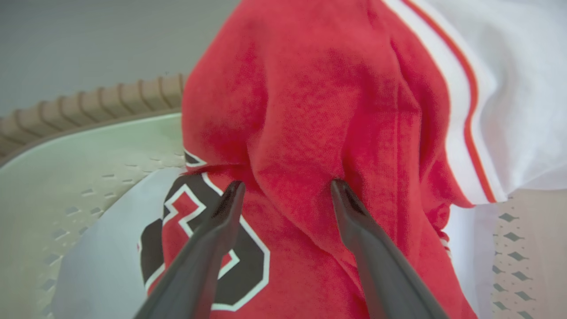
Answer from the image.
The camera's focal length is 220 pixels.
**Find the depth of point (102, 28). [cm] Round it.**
The depth is 23 cm.

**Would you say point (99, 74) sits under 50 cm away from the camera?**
Yes

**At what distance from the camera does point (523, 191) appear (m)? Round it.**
Approximately 0.12 m.

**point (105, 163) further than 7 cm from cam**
Yes

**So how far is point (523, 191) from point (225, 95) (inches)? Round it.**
About 7 in apart.

